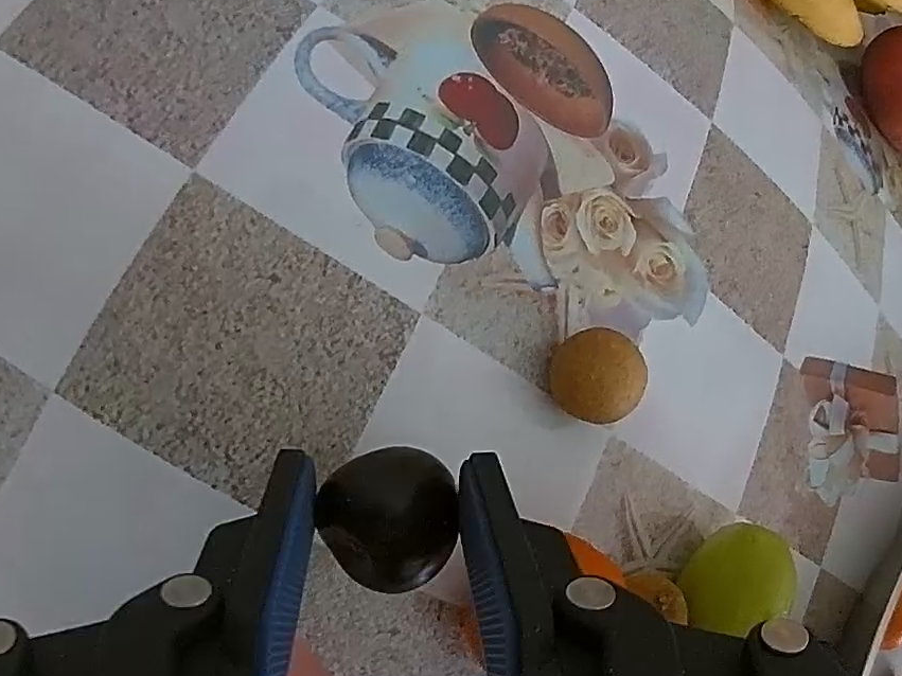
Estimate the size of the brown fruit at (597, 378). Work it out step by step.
True size ≈ 2.5 cm
Opposite edges: (597, 327), (597, 423)
Size in the image = 423 - 327 = 96 px
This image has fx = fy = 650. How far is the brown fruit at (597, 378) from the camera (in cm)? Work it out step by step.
Depth = focal length × true size / size in the image = 650 × 2.5 / 96 = 16.9 cm
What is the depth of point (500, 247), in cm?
17.6
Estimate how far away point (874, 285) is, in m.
0.242
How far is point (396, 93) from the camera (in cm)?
17.4
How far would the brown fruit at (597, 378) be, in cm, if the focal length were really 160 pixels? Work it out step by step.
Depth = focal length × true size / size in the image = 160 × 2.5 / 96 = 4.2 cm
